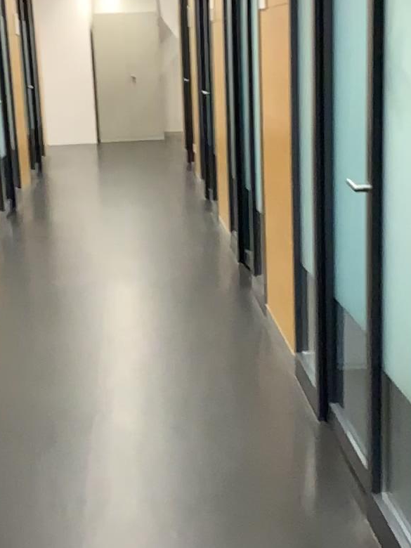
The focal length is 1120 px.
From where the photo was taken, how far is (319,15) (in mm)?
3934

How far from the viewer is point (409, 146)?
110 inches

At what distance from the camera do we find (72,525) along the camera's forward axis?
345 centimetres

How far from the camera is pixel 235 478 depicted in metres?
3.78

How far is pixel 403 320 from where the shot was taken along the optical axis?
112 inches

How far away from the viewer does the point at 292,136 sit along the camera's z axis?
4536mm
